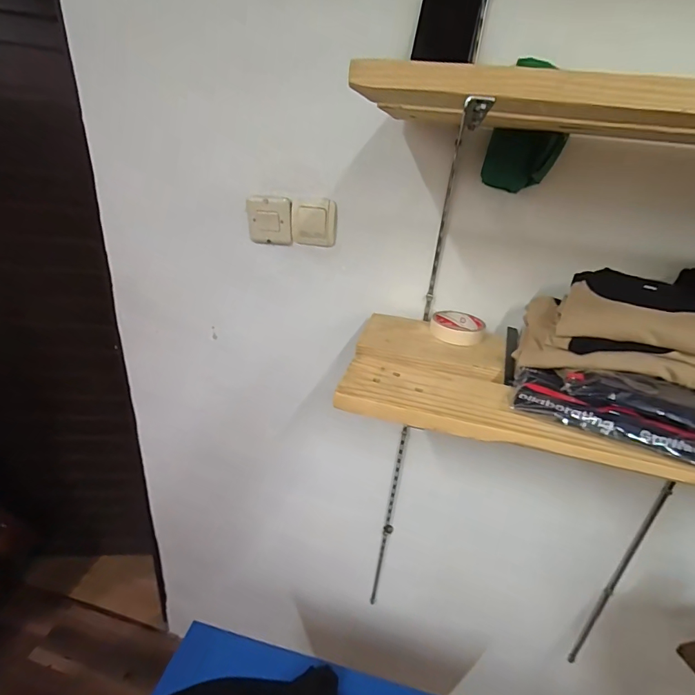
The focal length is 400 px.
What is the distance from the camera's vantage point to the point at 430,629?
3.792ft

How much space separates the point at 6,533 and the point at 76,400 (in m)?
0.48

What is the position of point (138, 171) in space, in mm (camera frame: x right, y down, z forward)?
(-455, -384, 879)

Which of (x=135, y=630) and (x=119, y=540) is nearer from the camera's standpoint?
(x=135, y=630)

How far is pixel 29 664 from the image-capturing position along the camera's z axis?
1336mm

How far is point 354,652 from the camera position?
3.944ft

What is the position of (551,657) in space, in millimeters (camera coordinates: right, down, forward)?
(506, 771, 1011)

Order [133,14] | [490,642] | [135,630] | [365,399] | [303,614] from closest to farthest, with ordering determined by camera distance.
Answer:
[365,399] → [133,14] → [490,642] → [303,614] → [135,630]

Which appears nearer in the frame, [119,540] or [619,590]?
[619,590]

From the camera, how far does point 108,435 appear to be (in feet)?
5.28

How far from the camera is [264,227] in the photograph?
0.72 m

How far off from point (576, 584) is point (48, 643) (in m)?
1.70

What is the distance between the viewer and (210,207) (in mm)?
1053

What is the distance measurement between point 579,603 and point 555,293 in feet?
2.48

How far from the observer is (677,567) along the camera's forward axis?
0.91 meters

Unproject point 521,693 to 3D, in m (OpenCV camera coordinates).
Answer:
(0.446, 0.886, 1.043)

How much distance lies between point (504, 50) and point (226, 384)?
0.84m

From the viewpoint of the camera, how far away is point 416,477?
989mm

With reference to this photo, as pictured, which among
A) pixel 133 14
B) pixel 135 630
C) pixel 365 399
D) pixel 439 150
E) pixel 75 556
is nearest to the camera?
pixel 365 399

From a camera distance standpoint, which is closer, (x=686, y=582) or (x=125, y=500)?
(x=686, y=582)

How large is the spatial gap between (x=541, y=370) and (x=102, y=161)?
0.89 meters

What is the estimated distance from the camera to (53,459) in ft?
4.80

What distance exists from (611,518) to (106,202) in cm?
123.9
